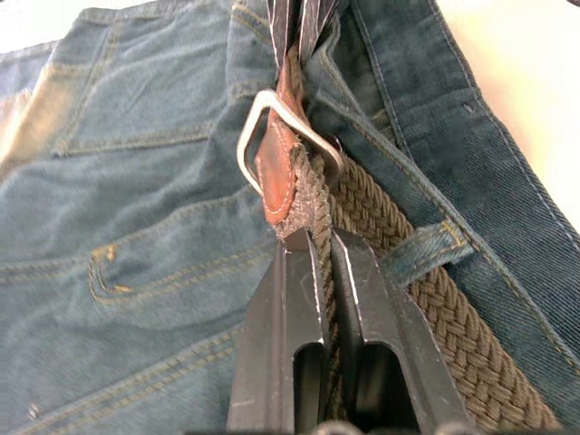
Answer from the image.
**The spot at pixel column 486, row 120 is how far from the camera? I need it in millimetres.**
Around 159 mm

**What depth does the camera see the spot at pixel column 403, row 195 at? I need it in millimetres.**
Around 141 mm

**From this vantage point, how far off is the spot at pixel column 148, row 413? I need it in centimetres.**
Around 15.3 cm

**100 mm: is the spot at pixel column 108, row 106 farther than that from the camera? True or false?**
True

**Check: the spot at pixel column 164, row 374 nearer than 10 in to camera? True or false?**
True

